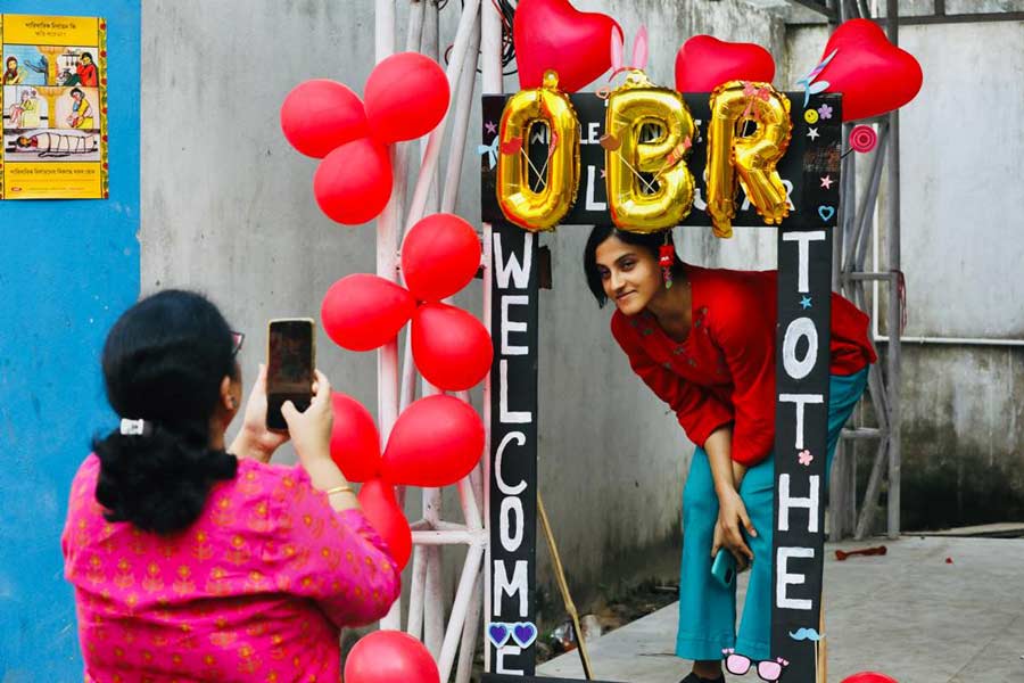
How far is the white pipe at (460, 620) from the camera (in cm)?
395.9
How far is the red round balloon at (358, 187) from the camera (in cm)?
366.6
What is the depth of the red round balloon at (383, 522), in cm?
362.1
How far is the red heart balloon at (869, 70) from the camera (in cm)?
363.7
